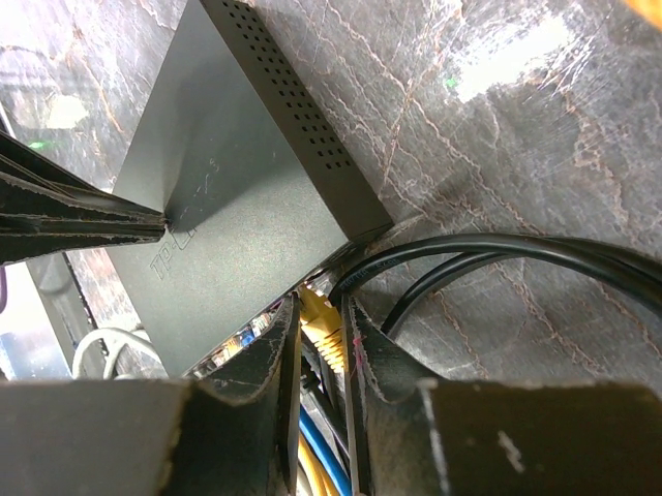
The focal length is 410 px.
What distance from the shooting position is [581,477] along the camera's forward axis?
2.9 cm

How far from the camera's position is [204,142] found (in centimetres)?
14.8

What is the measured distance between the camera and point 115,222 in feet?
0.507

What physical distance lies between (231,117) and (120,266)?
134 millimetres

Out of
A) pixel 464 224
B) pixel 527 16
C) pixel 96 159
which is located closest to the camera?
pixel 527 16

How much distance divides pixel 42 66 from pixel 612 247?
0.365m

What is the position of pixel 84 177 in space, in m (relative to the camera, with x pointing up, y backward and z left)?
(0.052, -0.293, 0.179)

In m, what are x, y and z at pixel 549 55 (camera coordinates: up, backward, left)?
(0.046, -0.096, -0.053)

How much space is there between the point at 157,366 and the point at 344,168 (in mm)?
233

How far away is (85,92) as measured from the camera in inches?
10.21

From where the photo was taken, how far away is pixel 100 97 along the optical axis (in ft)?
0.811

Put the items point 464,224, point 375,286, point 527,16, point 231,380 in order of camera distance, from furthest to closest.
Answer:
point 375,286 > point 464,224 > point 527,16 > point 231,380

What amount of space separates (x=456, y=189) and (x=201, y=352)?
0.138 meters

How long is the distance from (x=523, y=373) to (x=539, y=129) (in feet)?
0.227

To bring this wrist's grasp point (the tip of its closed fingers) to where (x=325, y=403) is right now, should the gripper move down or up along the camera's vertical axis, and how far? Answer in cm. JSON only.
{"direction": "down", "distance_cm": 4.3}

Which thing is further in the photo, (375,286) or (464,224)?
(375,286)

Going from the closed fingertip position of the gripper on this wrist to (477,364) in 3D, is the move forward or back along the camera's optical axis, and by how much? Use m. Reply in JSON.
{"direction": "back", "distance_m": 0.021}

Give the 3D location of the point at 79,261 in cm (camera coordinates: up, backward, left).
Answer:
(-1.1, -34.4, 21.5)

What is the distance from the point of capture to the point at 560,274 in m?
0.106

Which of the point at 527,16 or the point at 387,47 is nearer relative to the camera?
the point at 527,16

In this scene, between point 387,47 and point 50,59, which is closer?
point 387,47

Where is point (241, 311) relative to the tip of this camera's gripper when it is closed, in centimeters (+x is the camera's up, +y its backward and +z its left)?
(-0.4, -1.1, 3.3)

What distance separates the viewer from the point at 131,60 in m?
0.214

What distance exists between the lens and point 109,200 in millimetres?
164

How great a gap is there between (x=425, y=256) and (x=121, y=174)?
0.153 m

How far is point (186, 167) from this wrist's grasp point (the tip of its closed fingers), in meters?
0.076

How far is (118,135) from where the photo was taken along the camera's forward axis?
0.244 m
